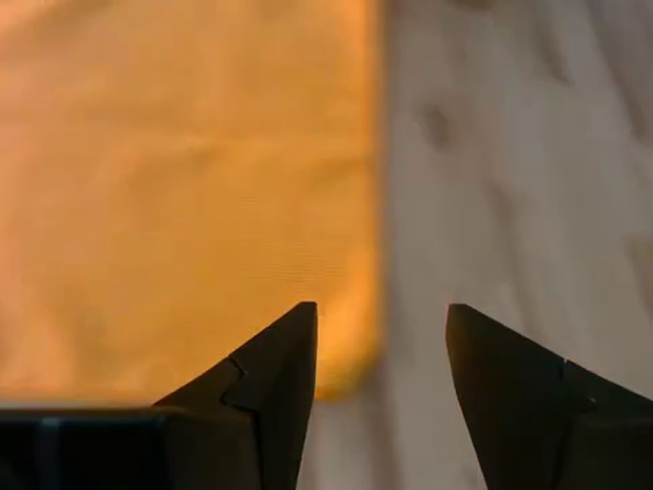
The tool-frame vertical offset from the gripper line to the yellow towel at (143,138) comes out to 3 cm up.
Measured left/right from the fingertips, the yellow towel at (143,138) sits 13 cm to the left.
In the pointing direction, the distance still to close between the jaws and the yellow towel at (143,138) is 16 cm.
